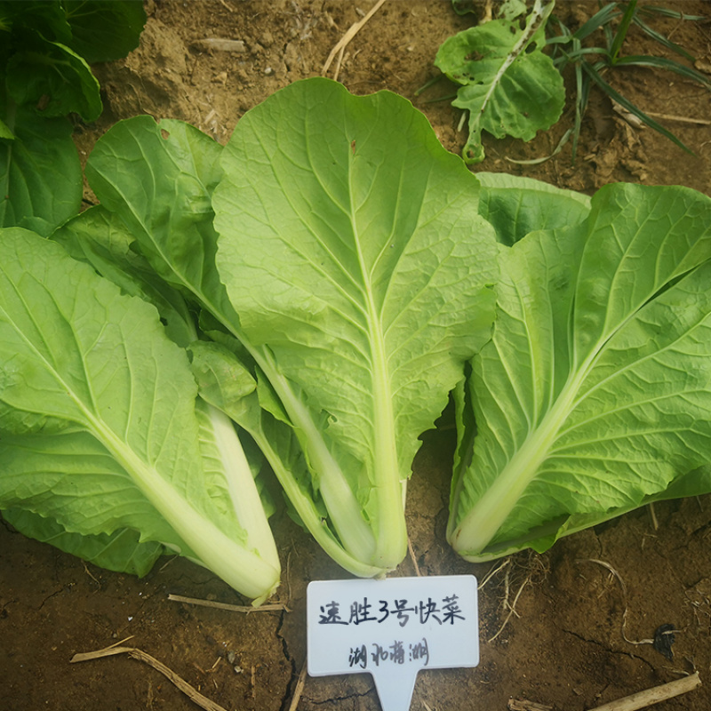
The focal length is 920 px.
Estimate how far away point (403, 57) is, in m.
0.631
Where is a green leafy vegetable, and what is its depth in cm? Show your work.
Location: (322, 285)
Endpoints: (251, 111), (403, 552)
Size in pixels = √((403 - 251)² + (552 - 111)²) = 466 px
Physical size ≈ 25.6 cm
Depth = focal length · physical size / size in pixels = 920 · 25.6 / 466 = 50.5 cm
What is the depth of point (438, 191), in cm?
49.3
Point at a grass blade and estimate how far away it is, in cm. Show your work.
Location: (632, 107)
Endpoints: (581, 65), (694, 155)
Size in pixels = √((694 - 581)² + (155 - 65)²) = 144 px
Physical size ≈ 9.8 cm
Depth = focal length · physical size / size in pixels = 920 · 9.8 / 144 = 62.6 cm
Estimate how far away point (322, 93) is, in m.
0.477
